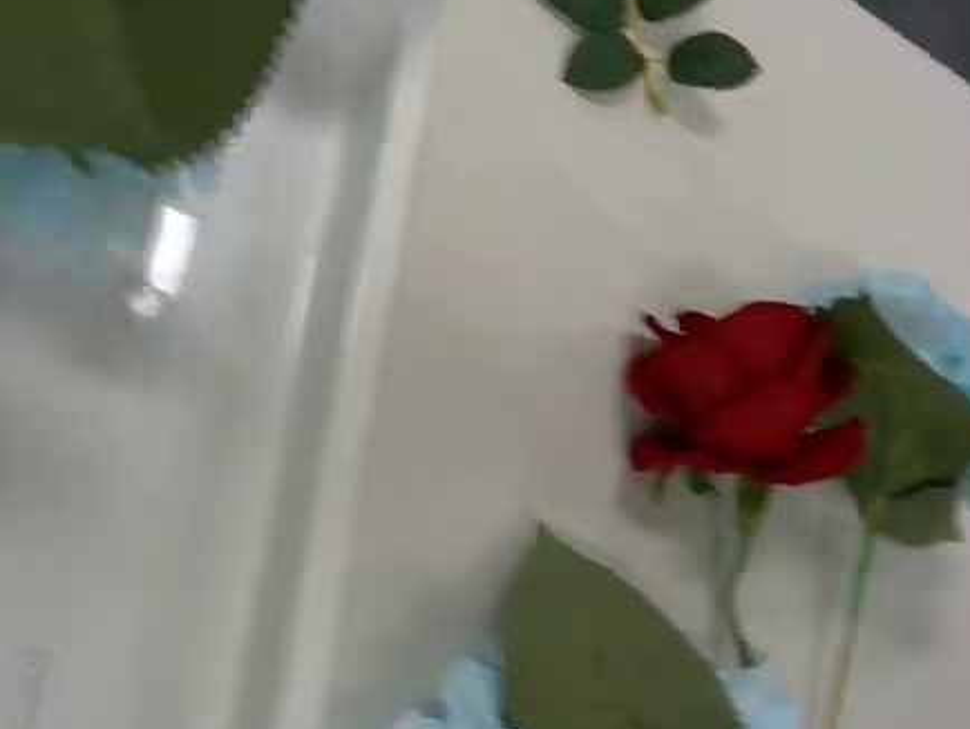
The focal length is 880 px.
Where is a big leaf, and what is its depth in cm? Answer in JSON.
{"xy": [586, 665], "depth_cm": 29.5}
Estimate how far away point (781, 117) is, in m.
0.466
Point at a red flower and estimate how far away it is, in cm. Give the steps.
Position in the image: (758, 392)
Edge pixels: (633, 393), (843, 393)
Apparent size = 843 - 633 = 210 px
True size ~ 8.2 cm
Distance from the camera = focal length * true size / apparent size = 880 * 8.2 / 210 = 34.4 cm
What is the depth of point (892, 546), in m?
0.452
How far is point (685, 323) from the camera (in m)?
0.348
